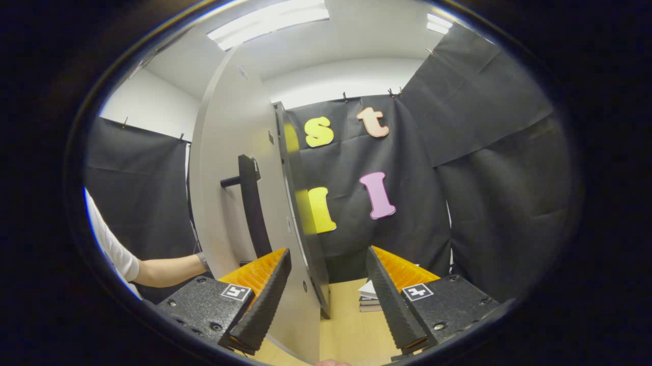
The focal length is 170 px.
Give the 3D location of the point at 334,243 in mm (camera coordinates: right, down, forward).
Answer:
(39, 356, 856)

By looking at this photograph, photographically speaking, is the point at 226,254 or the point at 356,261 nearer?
the point at 226,254

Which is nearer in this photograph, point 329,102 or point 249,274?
point 249,274

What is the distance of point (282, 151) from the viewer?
1.462 feet

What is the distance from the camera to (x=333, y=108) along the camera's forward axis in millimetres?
1039

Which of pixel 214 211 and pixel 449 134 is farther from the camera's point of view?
pixel 449 134

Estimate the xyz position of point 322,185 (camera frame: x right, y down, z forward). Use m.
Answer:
(-0.031, -0.010, 0.943)

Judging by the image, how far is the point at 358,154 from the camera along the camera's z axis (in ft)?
3.053

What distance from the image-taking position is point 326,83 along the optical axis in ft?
3.661

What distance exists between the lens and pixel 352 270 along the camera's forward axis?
0.825m

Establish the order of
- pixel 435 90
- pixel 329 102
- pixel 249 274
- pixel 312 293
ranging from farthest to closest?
pixel 329 102 → pixel 435 90 → pixel 312 293 → pixel 249 274

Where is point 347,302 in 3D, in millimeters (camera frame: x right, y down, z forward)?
(74, 497, 466)

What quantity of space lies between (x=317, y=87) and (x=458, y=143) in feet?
3.782

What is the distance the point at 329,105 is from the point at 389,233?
1.031 metres

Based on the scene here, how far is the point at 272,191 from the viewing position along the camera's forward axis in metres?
0.313

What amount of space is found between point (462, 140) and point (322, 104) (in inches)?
37.13

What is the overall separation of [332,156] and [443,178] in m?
0.668

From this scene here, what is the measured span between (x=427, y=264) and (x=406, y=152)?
0.770 metres

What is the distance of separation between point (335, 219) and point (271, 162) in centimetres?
62.7

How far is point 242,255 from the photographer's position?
0.137m

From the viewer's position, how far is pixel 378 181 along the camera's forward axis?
2.806ft

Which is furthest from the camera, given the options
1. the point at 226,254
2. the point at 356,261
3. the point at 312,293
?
the point at 356,261

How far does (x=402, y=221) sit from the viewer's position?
80.3 centimetres
